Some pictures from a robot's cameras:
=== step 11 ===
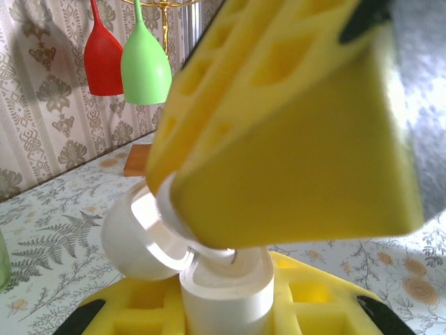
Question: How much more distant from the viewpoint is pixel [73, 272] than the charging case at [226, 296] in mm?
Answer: Around 309 millimetres

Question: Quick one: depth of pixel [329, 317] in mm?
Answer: Around 55 millimetres

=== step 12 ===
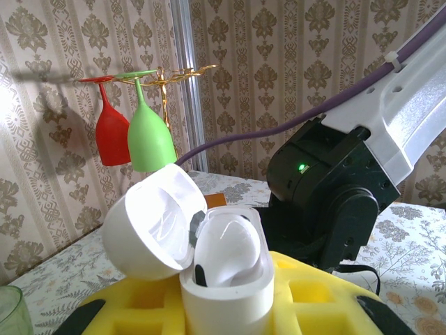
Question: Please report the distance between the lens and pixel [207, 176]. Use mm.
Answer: Around 884 millimetres

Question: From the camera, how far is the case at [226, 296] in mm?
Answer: Around 52 millimetres

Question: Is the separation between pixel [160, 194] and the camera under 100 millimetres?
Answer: Yes

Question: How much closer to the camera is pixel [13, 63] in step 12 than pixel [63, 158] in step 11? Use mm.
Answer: 100 millimetres

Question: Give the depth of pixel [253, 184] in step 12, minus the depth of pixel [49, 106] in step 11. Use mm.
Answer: 271 millimetres

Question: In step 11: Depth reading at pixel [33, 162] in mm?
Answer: Around 530 millimetres

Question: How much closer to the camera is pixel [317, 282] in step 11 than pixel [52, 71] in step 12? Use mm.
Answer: 473 millimetres

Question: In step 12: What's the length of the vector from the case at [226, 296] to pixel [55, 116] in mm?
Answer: Around 625 millimetres

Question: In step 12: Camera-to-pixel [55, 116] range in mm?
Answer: Around 553 millimetres

